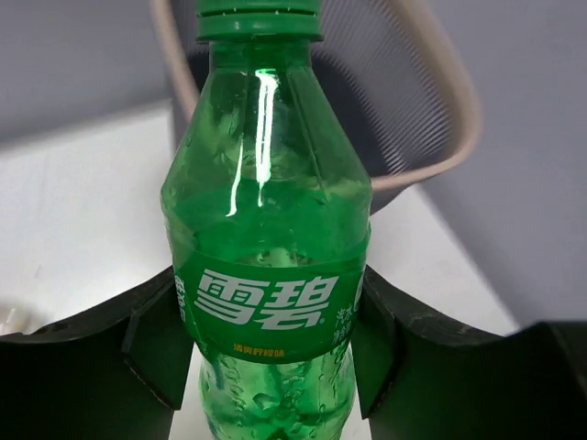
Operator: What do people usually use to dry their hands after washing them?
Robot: A towel
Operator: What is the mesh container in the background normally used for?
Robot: It is normally used for holding things such as rubbish or small items.
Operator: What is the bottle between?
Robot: Two black gripper fingers
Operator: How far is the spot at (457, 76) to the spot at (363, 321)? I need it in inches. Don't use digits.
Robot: thirteen inches
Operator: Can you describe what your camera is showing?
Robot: A green plastic bottle with white Chinese lettering is between two black gripper fingers, with a dark mesh basket on a white surface behind it.
